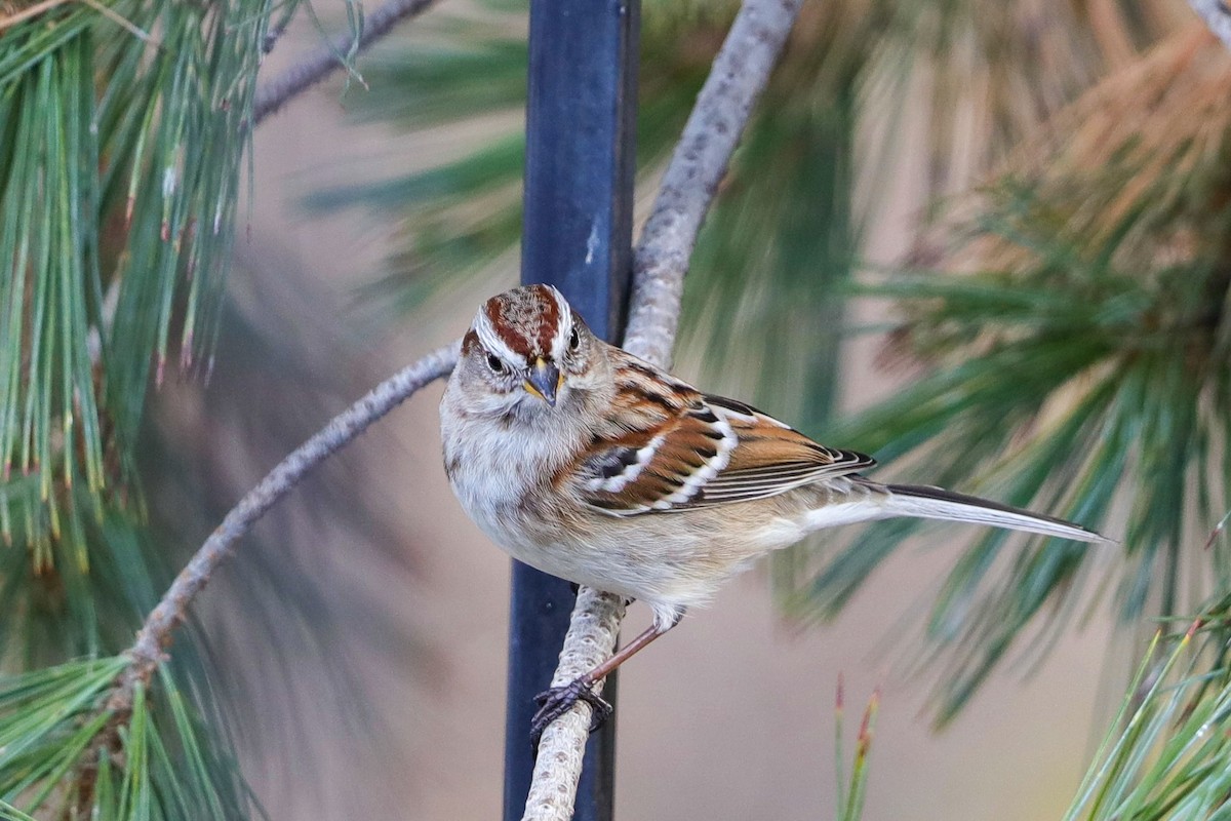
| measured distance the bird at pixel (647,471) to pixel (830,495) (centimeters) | 4.2 |
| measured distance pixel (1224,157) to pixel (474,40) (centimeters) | 16.1 |
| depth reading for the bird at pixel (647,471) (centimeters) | 37.2 |
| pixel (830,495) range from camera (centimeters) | 39.0 |
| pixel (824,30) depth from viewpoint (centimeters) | 40.1 |
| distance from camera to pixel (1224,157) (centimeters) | 33.9 |
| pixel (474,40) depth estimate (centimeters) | 40.9 |
